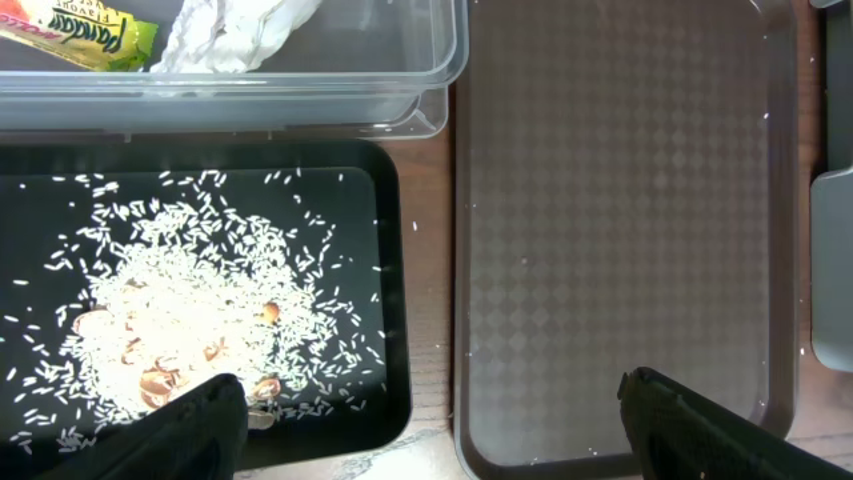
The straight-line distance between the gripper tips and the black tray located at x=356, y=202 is 8 in.
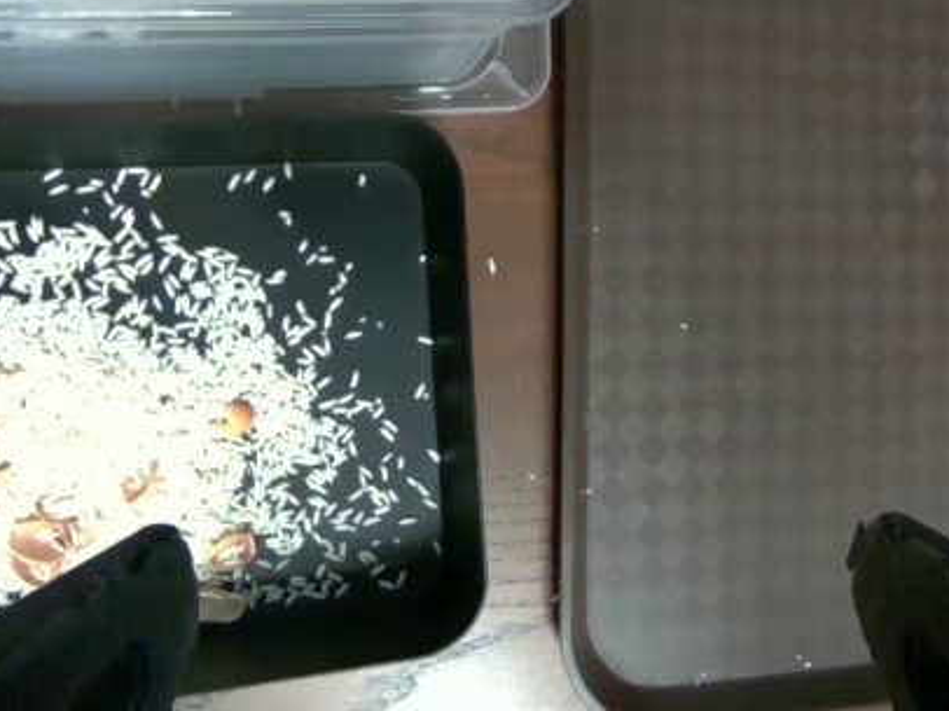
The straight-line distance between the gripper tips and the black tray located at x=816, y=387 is 11 in.
